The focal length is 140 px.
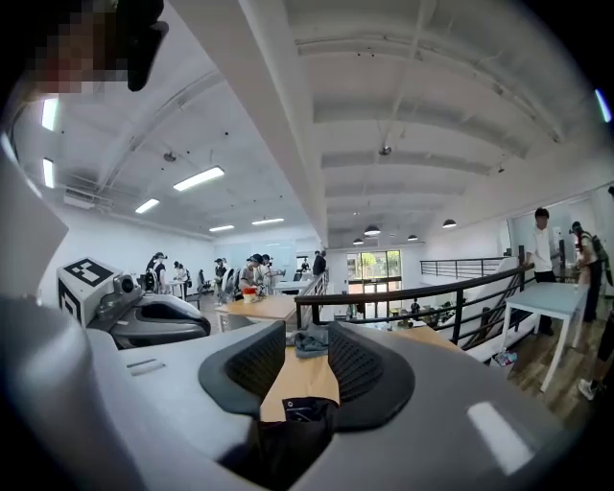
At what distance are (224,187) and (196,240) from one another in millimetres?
3529

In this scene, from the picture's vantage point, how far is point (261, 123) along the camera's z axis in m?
0.716

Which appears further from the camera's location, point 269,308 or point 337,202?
point 337,202

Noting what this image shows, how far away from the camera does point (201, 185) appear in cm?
350.6

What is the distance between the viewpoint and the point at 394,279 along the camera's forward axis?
21.394 ft

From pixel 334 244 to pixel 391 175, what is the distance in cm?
389.0

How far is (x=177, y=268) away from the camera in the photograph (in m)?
4.386

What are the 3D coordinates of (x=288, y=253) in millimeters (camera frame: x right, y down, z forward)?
(-790, 231, 6154)

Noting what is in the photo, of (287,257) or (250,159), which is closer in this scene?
(250,159)

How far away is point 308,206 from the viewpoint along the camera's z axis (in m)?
2.231

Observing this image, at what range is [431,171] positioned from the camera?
3.201 m

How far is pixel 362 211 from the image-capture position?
5.652m

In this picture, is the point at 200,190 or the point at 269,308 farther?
the point at 200,190

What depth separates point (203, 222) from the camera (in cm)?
580.0

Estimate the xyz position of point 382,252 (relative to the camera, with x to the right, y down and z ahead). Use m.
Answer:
(3.748, 0.220, 6.754)

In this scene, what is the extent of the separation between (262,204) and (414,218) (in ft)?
23.354

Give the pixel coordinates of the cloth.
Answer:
(287,432)

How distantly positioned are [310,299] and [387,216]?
21.920 ft
